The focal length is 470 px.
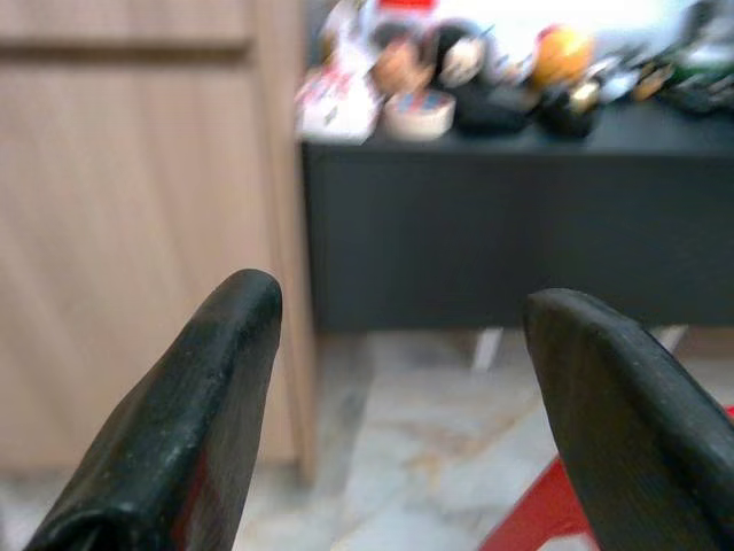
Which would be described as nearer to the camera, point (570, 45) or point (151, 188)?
point (151, 188)

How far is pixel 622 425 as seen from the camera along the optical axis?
0.067 metres

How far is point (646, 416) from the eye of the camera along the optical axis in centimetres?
6.2

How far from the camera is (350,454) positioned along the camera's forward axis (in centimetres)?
88.2

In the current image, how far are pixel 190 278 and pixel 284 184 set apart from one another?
149 millimetres

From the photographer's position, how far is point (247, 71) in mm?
389

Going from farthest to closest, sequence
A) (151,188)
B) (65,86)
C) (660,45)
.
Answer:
(660,45) > (151,188) > (65,86)

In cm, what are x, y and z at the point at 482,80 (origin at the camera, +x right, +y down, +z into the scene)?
(21.4, -36.6, 88.4)

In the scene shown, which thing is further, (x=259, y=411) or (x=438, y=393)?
(x=438, y=393)

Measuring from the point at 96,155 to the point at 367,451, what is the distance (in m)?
0.689

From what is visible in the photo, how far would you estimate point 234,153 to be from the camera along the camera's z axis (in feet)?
1.420

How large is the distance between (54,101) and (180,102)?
10.5 centimetres

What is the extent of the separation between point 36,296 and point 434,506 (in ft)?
2.244

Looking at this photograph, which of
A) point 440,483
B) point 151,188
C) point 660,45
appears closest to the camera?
point 151,188

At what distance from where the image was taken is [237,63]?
0.384 metres

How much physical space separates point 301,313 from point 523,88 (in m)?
0.554

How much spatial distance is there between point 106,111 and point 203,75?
3.71 inches

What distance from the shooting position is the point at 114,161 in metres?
0.431

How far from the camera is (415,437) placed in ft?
2.999

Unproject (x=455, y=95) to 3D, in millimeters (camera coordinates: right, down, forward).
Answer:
(134, -276, 725)

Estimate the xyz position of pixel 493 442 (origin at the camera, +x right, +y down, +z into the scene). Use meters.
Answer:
(0.244, 0.332, 0.915)

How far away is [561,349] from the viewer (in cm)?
8.8

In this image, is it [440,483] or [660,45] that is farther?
[660,45]
